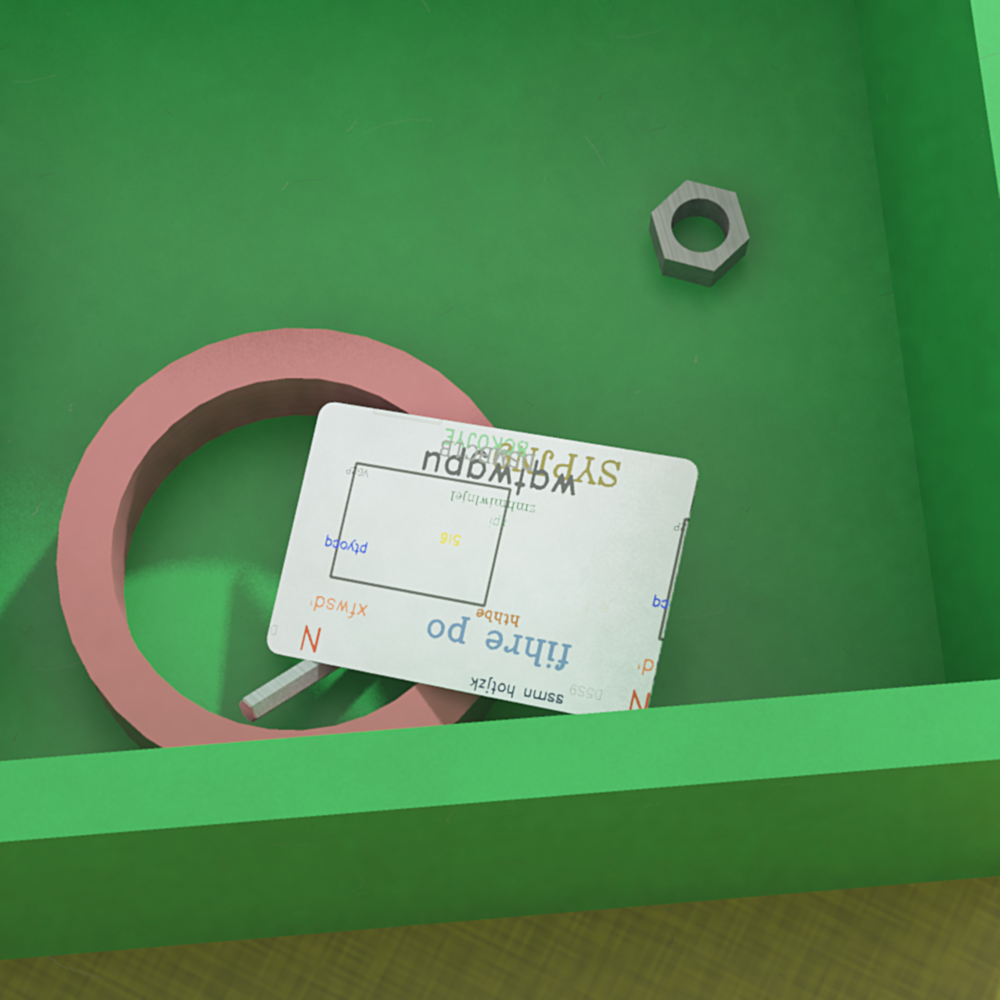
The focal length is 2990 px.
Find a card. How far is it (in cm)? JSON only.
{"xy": [484, 559], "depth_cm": 60.9}
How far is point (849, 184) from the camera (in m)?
0.670
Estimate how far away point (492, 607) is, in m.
0.606
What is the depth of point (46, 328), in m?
0.658
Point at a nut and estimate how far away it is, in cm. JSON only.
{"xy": [706, 207], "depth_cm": 66.2}
